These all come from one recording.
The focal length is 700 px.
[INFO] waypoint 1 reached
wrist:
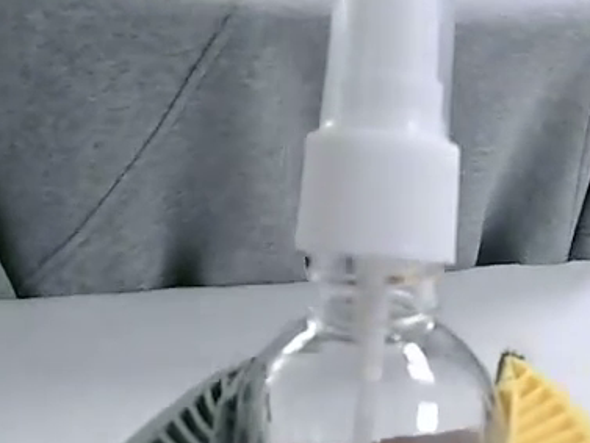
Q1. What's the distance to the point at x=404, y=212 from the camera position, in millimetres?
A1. 95 millimeters

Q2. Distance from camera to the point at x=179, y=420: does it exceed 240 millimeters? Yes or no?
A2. No

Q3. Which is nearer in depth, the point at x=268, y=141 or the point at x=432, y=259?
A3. The point at x=432, y=259

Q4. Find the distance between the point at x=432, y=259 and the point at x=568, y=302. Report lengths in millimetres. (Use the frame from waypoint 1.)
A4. 402 millimeters

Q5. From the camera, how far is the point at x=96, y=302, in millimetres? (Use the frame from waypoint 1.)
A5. 438 millimeters

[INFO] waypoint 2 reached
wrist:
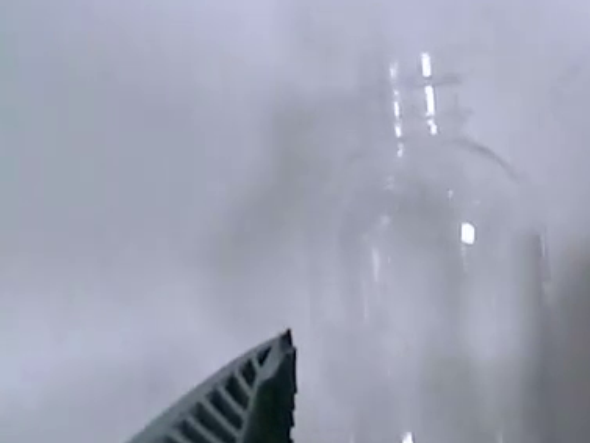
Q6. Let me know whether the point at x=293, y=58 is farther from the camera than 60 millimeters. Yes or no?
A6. Yes

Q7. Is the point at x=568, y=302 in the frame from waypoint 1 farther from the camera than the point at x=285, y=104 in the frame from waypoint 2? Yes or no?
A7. Yes

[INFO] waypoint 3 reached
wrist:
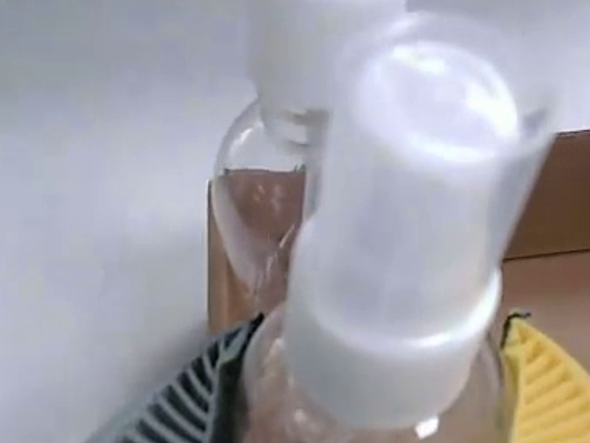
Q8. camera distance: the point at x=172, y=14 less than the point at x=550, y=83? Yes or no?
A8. No

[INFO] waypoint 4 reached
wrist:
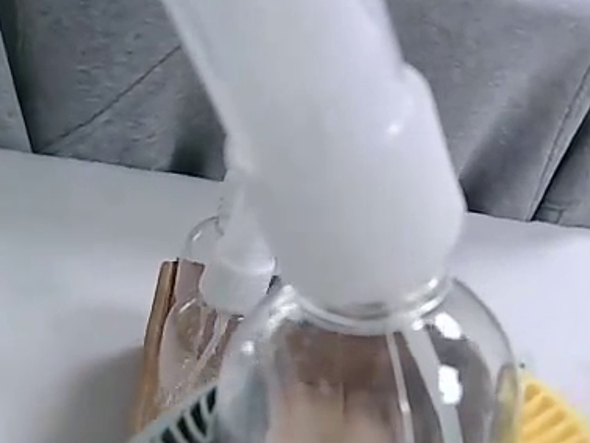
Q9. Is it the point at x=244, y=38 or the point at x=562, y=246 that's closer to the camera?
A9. The point at x=244, y=38

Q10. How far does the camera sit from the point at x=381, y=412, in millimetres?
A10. 89 millimeters

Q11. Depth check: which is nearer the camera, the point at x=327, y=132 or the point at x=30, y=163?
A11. The point at x=327, y=132

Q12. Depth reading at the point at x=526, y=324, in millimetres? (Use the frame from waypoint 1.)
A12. 439 millimeters

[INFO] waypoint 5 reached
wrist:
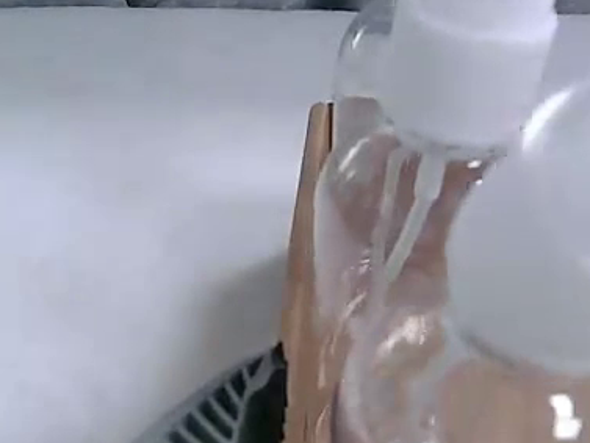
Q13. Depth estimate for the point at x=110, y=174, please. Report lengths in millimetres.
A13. 276 millimeters

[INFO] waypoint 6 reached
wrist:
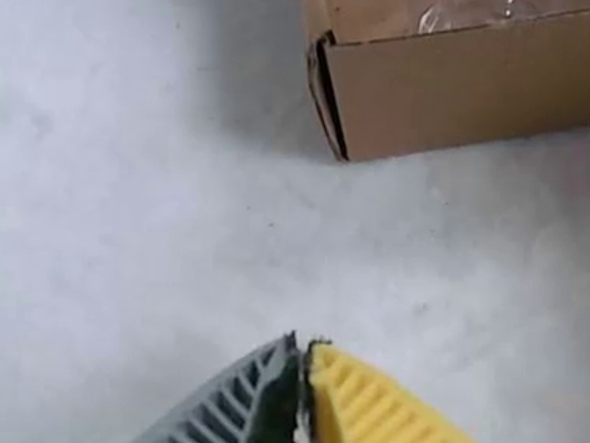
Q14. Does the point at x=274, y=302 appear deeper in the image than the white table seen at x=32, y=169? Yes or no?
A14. No

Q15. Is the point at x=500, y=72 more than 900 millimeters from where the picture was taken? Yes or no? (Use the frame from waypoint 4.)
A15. No

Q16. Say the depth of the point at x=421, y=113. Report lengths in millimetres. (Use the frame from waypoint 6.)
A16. 176 millimeters

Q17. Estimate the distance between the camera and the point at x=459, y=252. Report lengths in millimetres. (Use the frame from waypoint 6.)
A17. 184 millimeters

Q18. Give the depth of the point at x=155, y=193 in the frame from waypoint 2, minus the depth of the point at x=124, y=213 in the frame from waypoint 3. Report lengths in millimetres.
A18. -104 millimeters

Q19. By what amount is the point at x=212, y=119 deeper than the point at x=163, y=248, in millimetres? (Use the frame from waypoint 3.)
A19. 40 millimeters

